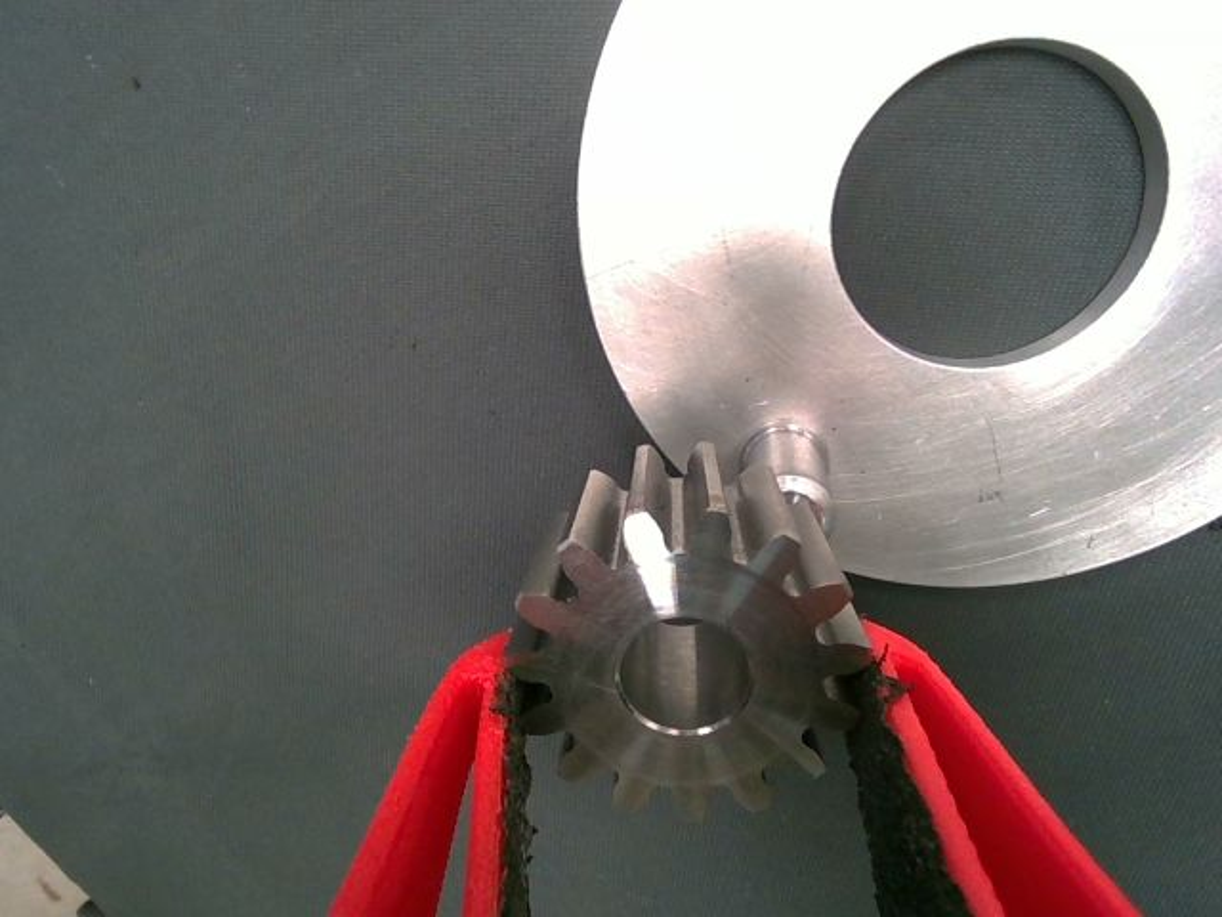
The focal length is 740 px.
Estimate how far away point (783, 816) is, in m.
0.176
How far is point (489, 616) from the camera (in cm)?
16.9
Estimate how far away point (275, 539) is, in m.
0.170
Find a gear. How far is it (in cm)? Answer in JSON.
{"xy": [690, 631], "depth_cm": 8.7}
